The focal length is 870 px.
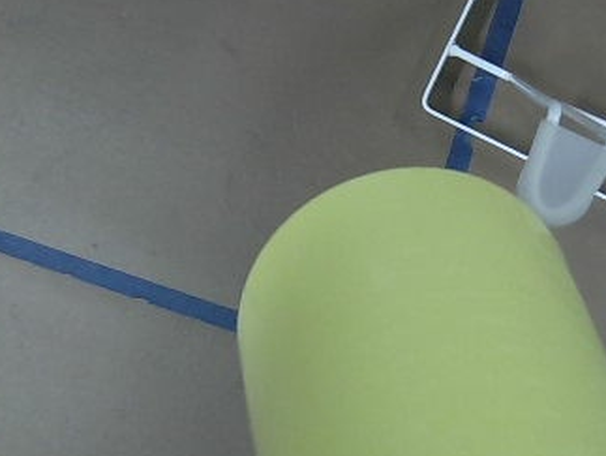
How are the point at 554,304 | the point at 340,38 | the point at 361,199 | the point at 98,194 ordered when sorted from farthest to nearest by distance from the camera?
the point at 98,194
the point at 340,38
the point at 361,199
the point at 554,304

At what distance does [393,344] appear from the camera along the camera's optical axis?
0.14 meters

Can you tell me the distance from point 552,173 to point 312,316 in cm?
9.8

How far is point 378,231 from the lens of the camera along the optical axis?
15.7 cm

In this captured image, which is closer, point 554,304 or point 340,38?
point 554,304

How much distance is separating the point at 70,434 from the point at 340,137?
0.19 m

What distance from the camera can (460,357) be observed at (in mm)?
131

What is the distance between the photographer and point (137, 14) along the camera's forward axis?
38.9cm

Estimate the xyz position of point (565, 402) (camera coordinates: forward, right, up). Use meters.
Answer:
(0.127, 0.039, -0.026)

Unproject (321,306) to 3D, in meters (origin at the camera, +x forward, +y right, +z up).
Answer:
(0.151, 0.003, -0.014)

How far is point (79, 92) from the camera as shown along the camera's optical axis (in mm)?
399

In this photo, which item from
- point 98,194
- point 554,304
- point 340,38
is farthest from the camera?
point 98,194

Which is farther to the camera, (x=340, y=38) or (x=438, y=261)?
(x=340, y=38)

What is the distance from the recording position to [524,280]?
0.475ft

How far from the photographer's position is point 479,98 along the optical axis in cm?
36.6

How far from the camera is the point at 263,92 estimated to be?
38.4 cm

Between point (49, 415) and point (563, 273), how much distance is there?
1.061 ft

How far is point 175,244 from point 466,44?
15.5 centimetres

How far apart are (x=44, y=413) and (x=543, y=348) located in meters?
0.34

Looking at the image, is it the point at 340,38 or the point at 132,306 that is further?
the point at 132,306

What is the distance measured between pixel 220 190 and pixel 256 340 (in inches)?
9.11

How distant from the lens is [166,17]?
38.7cm

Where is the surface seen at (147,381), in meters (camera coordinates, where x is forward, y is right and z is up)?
(0.411, -0.071, -0.071)
